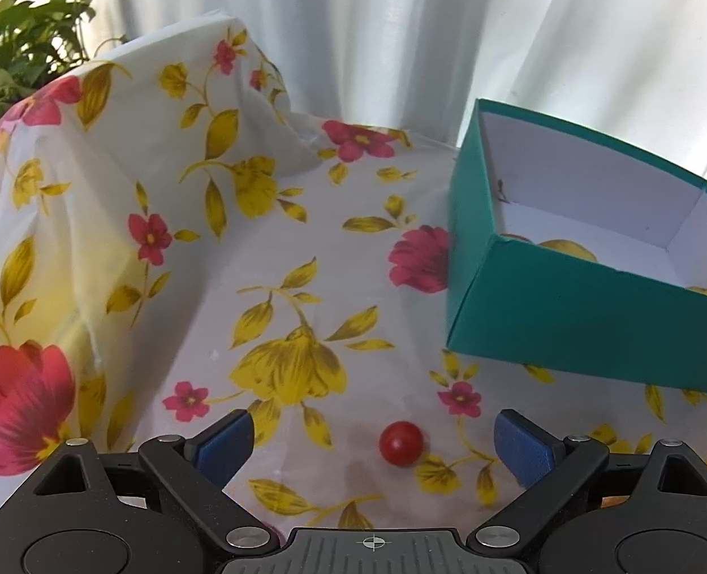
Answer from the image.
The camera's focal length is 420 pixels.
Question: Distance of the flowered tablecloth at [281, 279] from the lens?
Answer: around 32.6 cm

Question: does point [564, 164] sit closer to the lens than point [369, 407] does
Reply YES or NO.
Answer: NO

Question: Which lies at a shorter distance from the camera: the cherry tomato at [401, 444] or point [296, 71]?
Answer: the cherry tomato at [401, 444]

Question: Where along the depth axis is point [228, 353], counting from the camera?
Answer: around 27.9 cm

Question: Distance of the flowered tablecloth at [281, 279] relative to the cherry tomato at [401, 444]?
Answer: around 16.1 cm

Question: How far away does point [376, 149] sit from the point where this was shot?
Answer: around 46.1 cm

